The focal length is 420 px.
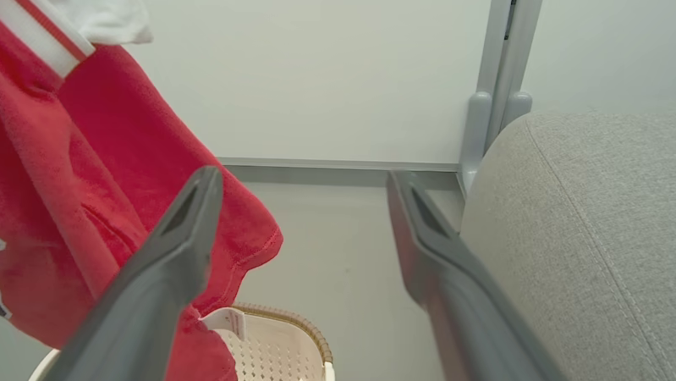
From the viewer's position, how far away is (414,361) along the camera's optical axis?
23.53 inches

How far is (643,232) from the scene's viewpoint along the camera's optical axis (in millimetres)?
318

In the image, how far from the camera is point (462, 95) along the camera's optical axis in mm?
761

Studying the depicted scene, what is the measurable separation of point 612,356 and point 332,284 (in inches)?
18.07

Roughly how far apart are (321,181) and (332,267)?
0.25 metres

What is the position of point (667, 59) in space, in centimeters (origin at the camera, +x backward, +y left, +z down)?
(-70.1, -53.5, -21.3)

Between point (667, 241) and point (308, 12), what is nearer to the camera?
point (667, 241)

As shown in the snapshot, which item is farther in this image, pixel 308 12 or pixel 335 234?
pixel 335 234

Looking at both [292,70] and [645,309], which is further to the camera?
[292,70]

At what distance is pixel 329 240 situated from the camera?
77.8 centimetres

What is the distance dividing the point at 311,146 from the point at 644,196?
1.912 ft

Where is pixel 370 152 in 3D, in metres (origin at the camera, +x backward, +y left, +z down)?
(-0.844, -0.066, -0.076)

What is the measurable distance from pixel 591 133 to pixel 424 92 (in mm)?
368

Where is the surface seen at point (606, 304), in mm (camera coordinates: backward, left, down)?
(-299, -175, 74)

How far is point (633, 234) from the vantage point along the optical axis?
1.052 feet

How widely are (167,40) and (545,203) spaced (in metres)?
0.66

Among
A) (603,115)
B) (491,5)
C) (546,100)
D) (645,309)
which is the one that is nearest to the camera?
(645,309)

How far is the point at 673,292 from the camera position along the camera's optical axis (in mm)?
279

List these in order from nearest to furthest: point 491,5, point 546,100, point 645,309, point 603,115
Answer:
point 645,309 → point 603,115 → point 491,5 → point 546,100

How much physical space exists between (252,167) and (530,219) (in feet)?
2.25

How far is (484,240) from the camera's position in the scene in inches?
18.84

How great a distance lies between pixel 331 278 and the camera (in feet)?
2.32

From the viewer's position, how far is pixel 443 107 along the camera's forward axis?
77.7 cm
